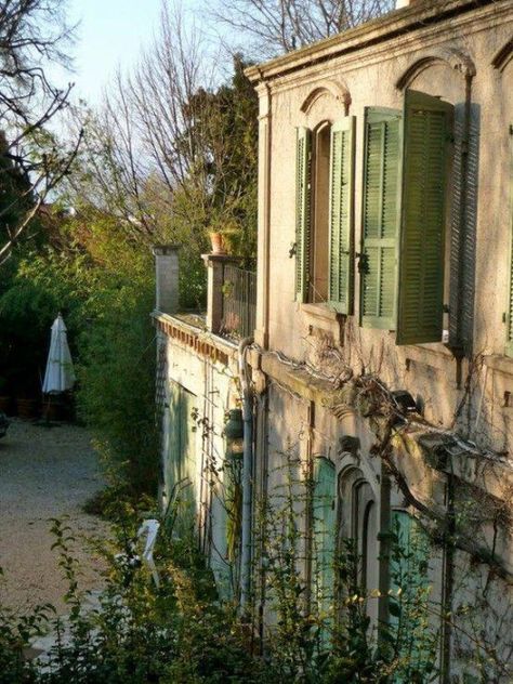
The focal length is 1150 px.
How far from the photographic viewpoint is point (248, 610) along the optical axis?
889cm

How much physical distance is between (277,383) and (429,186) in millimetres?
4738

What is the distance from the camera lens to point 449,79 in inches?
301

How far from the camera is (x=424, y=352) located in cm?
800

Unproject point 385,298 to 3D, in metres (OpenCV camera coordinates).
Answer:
(0.93, -0.31, 8.23)

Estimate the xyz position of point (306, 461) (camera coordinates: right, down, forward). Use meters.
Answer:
(0.47, 1.12, 10.72)

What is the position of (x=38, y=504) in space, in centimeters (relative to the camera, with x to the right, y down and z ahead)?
(-399, 298, 2100)

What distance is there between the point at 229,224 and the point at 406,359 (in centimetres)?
1427

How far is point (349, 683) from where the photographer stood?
639 cm

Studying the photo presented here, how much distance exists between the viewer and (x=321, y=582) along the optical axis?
30.3ft

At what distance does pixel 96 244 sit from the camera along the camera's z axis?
27.3m

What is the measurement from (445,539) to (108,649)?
7.69ft

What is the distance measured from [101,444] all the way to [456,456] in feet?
16.5

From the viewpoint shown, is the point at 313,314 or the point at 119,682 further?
the point at 313,314

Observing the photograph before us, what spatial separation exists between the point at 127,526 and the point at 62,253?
18498 mm

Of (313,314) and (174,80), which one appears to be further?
(174,80)

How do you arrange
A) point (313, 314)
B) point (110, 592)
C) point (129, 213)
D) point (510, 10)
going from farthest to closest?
1. point (129, 213)
2. point (313, 314)
3. point (110, 592)
4. point (510, 10)

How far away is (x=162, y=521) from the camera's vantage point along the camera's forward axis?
34.6 feet

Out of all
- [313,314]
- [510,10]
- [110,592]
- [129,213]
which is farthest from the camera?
[129,213]

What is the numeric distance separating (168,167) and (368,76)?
2038 centimetres

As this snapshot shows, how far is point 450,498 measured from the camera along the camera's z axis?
24.8ft

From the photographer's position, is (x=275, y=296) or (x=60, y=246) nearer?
(x=275, y=296)

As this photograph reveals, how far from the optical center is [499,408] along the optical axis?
6.93 m
